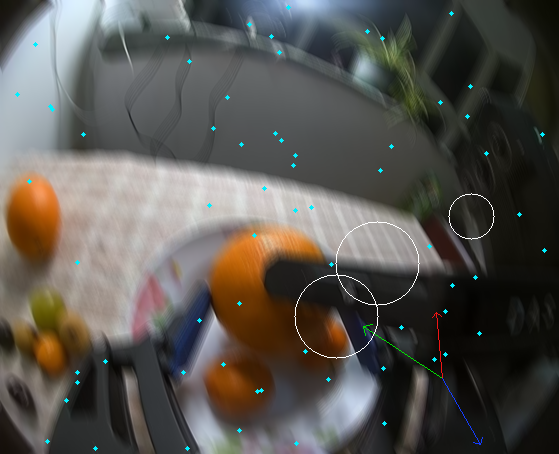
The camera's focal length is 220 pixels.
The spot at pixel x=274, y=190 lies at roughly 0.28 meters from the camera.
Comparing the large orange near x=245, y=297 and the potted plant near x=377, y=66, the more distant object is the potted plant.
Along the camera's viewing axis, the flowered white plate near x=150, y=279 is 0.11 meters out.
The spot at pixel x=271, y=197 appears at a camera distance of 0.27 meters.
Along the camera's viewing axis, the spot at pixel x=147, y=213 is 0.18 meters out.
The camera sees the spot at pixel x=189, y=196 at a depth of 0.22 meters.
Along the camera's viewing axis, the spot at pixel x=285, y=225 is 0.24 meters out.
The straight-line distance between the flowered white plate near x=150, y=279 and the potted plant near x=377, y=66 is 0.70 meters.
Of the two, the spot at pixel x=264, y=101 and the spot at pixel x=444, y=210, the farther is the spot at pixel x=444, y=210.
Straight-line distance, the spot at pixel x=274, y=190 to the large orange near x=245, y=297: 0.21 meters.
